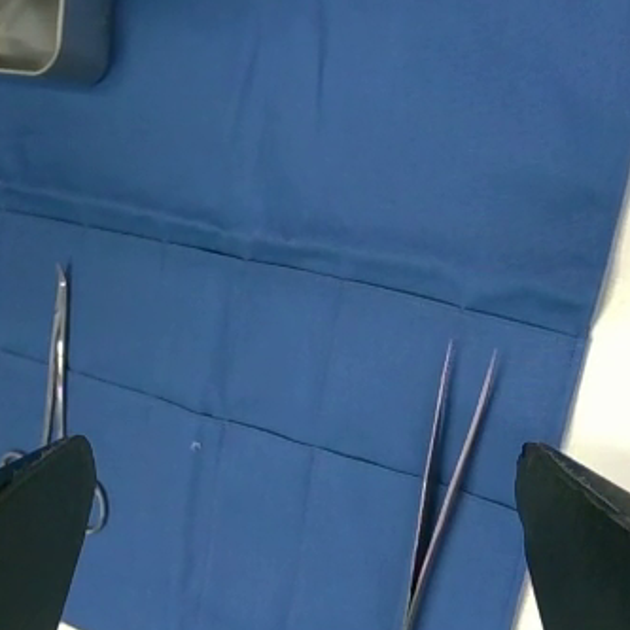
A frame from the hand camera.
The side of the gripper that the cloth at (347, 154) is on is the right.
